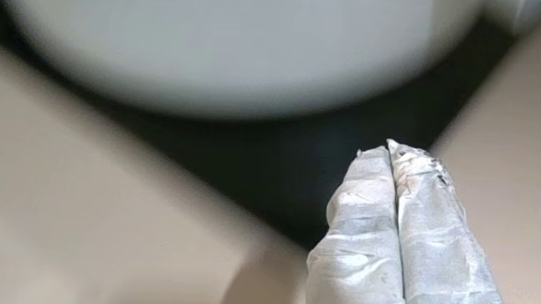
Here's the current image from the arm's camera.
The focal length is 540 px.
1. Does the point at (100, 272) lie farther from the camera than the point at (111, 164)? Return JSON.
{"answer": false}
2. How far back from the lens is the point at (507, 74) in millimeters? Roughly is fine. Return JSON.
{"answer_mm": 310}
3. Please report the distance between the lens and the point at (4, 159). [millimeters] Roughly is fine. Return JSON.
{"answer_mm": 314}
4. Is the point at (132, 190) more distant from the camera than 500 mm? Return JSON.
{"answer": false}
